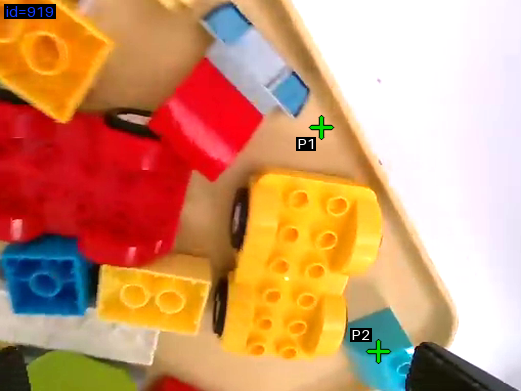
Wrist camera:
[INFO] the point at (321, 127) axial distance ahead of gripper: 4.2 inches
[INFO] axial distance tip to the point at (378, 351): 3.3 inches
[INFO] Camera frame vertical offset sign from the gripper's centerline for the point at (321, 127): up
